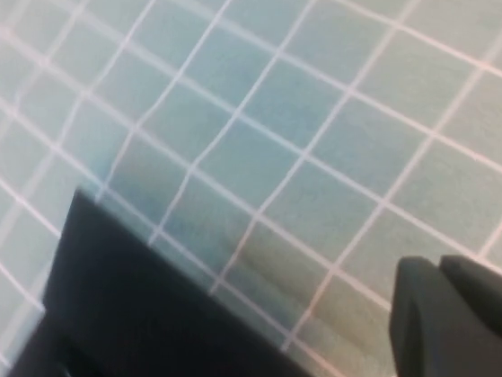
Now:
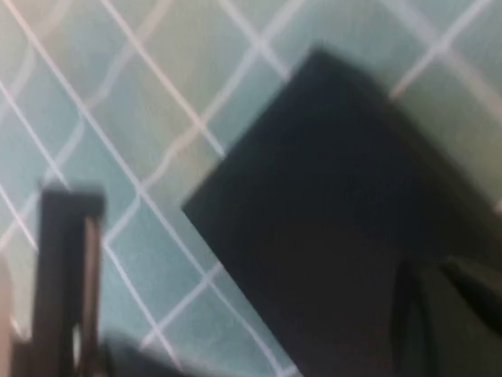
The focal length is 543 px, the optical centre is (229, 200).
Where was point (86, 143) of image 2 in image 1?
out of view
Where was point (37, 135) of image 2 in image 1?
out of view
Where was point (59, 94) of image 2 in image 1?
out of view
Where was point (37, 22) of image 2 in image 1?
out of view
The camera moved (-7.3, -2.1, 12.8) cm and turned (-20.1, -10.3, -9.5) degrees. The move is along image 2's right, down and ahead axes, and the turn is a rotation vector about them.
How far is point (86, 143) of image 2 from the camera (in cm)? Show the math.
In image 1: out of view, so can't triangulate
Depth ~ 31.4 cm
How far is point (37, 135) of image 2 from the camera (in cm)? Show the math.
In image 1: out of view, so can't triangulate
Depth ~ 33.7 cm
